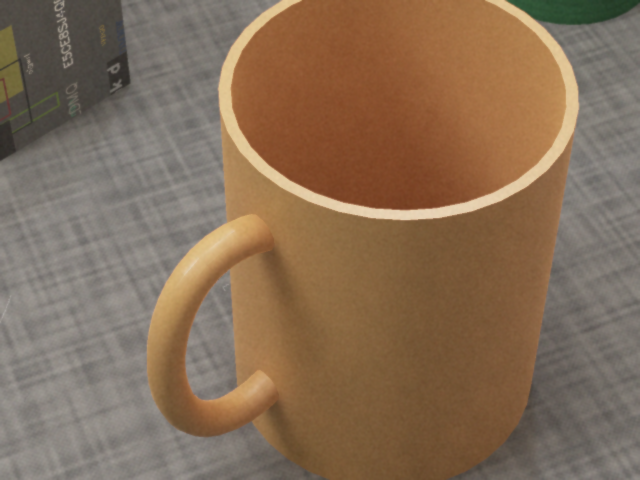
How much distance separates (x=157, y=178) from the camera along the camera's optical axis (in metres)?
0.530

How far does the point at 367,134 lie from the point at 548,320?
0.277 ft

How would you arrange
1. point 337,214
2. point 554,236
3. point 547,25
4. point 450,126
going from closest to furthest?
point 337,214 → point 554,236 → point 450,126 → point 547,25

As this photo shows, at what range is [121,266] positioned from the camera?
1.653 ft

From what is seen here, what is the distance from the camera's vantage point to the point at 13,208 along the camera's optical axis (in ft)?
1.708

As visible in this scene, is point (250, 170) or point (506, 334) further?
point (506, 334)

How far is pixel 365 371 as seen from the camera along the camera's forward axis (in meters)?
0.407

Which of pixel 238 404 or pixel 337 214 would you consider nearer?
pixel 337 214

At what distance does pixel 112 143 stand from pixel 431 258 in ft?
0.648

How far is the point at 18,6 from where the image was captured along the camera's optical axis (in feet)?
1.638

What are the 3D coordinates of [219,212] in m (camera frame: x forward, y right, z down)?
(0.520, -0.033, -0.009)

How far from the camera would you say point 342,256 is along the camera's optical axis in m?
0.376

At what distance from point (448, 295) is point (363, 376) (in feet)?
0.124

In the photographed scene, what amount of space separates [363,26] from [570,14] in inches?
6.70

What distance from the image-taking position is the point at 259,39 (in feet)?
1.347

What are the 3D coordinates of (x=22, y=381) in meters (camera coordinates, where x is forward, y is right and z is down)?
(0.473, -0.090, 0.043)

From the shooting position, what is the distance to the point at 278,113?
438 mm

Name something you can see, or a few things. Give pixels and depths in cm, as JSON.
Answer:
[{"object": "mug", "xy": [366, 289], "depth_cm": 38.3}]
